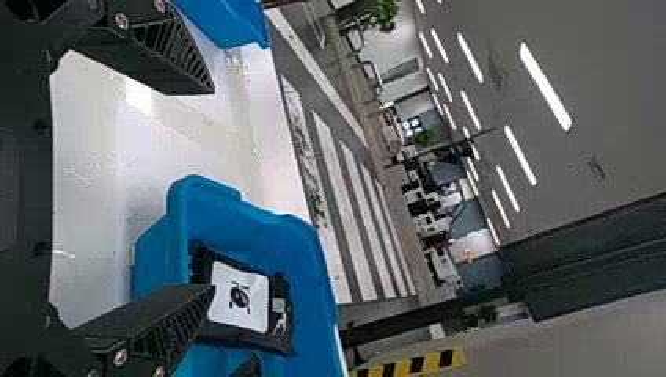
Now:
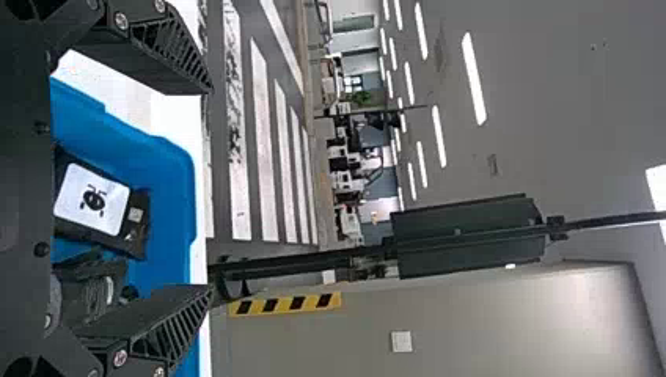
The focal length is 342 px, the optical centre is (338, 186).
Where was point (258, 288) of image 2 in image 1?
[369, 353]
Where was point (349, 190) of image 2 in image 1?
[435, 232]
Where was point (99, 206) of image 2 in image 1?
[245, 302]
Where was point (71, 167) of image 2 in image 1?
[215, 265]
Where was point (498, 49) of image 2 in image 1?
[564, 49]
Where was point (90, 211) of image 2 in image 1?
[238, 309]
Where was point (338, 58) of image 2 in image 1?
[392, 107]
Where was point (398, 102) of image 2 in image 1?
[463, 132]
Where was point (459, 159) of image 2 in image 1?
[551, 172]
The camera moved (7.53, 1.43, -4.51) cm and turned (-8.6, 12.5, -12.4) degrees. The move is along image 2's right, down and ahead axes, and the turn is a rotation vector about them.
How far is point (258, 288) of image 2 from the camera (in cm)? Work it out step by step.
Same point in image 1: (369, 353)
Lens distortion: small
Corrected for the turn = (369, 353) rotated by (8.6, -12.5, 12.4) degrees = (265, 290)
Shift in x = 265 - 258 = 7 px, too small to triangulate
Estimated depth ≈ 300.7 cm
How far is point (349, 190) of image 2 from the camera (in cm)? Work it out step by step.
Same point in image 1: (435, 232)
Lens distortion: small
Corrected for the turn = (435, 232) rotated by (8.6, -12.5, 12.4) degrees = (352, 191)
Shift in x = 352 - 349 = 3 px, too small to triangulate
Estimated depth ≈ 783.7 cm
